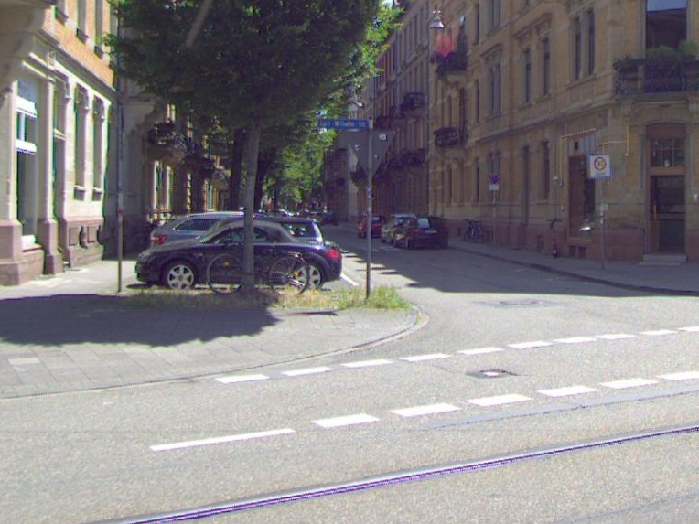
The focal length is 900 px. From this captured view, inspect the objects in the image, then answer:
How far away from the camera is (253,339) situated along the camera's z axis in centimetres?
1004

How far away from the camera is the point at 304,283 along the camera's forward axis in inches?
571

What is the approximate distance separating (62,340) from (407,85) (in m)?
48.8

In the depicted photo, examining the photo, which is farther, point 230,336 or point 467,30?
point 467,30

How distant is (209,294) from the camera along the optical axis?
13.4 m

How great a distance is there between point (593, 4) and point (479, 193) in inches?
586

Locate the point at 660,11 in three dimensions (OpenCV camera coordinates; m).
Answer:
(10.78, -8.33, 30.14)

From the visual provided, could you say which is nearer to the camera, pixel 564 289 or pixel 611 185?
pixel 564 289

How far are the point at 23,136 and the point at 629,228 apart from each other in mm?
16044

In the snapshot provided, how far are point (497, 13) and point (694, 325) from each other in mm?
28555

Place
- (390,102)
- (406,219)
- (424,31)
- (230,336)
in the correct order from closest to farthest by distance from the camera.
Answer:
(230,336)
(406,219)
(424,31)
(390,102)

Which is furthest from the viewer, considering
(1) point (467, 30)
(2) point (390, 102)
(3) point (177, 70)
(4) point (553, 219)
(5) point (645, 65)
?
(2) point (390, 102)

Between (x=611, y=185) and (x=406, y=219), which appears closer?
(x=611, y=185)

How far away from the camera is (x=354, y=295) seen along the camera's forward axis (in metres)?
13.9

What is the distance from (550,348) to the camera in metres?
8.78

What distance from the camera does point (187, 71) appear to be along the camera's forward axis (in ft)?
46.2

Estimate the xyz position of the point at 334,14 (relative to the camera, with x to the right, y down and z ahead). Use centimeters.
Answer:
(-23, -377, 1402)

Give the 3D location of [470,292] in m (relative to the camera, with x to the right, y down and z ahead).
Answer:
(2.02, 0.47, 14.89)

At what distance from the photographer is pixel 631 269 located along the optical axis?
1937 centimetres

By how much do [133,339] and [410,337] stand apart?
300cm

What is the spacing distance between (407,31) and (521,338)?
52.7 metres

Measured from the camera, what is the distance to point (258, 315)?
11.6 meters

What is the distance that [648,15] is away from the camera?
3060cm
